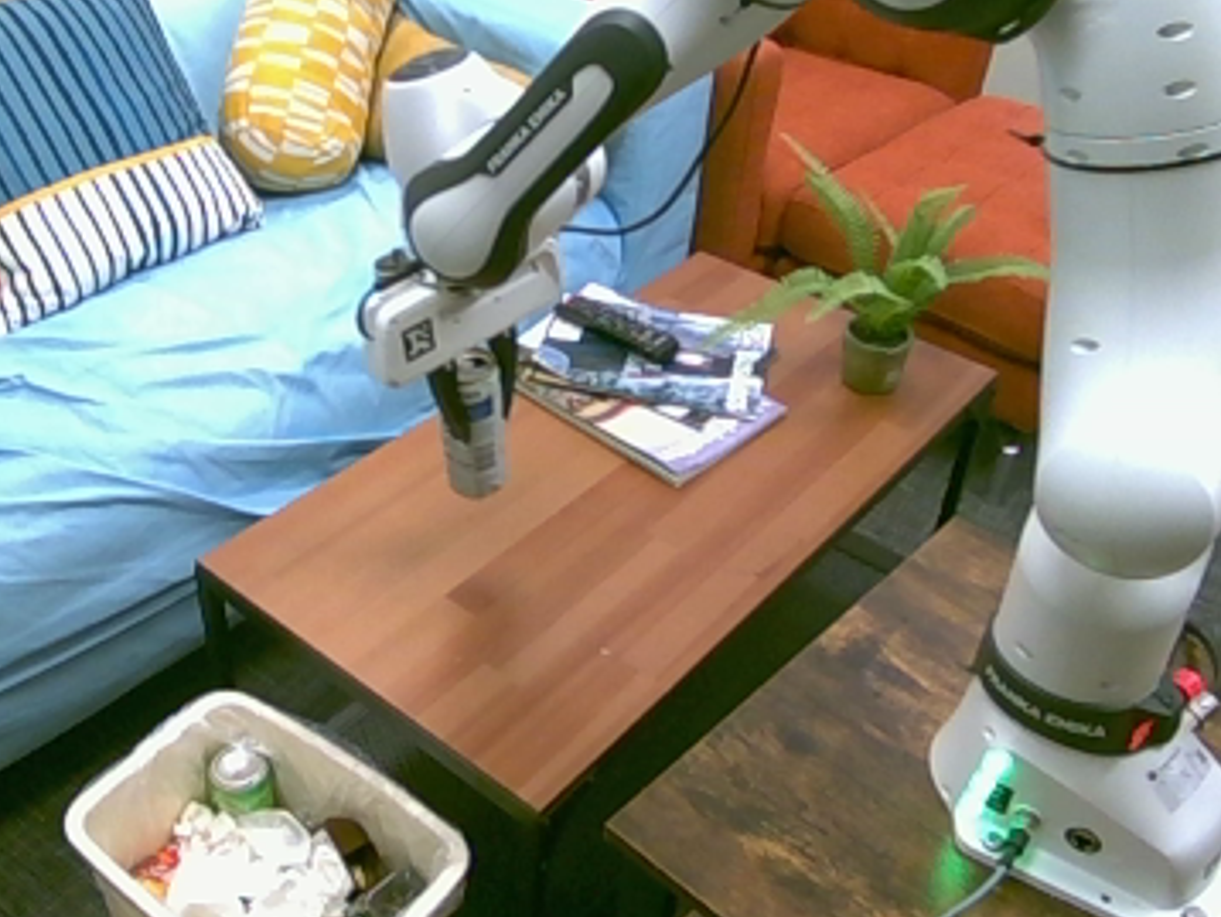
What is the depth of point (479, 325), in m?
1.180
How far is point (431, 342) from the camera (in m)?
1.153
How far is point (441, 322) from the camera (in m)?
1.154
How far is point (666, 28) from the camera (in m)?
0.852
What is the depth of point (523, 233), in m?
0.956
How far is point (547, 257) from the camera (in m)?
1.196
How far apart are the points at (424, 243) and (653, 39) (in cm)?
22.9
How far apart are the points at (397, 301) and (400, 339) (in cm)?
3.1
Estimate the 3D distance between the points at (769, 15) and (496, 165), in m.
0.204
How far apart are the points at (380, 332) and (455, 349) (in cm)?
7.9
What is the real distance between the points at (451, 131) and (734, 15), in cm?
27.4
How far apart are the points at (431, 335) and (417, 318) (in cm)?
2.4
